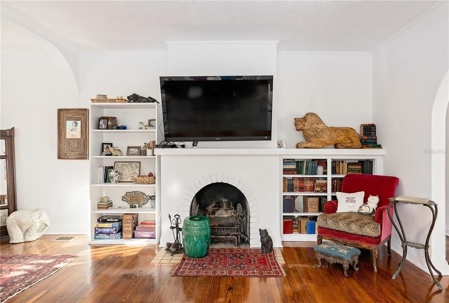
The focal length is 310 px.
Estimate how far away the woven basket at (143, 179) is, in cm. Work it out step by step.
Edges: (131, 179), (155, 179)
Physical size ≈ 31.6 cm
Size in pixels = 155 - 131 = 24 px
Distance = focal length × physical size / size in pixels = 310 × 31.6 / 24 = 408.2 cm
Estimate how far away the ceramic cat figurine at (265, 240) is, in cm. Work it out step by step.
Edges: (264, 228), (267, 253)
Physical size ≈ 30.0 cm
Size in pixels = √((267 - 264)² + (253 - 228)²) = 25 px
Distance = focal length × physical size / size in pixels = 310 × 30.0 / 25 = 372.0 cm
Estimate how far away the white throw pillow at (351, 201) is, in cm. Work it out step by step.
Edges: (336, 196), (364, 196)
Physical size ≈ 35.0 cm
Size in pixels = 364 - 336 = 28 px
Distance = focal length × physical size / size in pixels = 310 × 35.0 / 28 = 387.5 cm
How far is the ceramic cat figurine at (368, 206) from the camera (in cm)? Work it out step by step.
Edges: (372, 195), (365, 214)
Physical size ≈ 24.1 cm
Size in pixels = √((372 - 365)² + (214 - 195)²) = 20 px
Distance = focal length × physical size / size in pixels = 310 × 24.1 / 20 = 373.6 cm
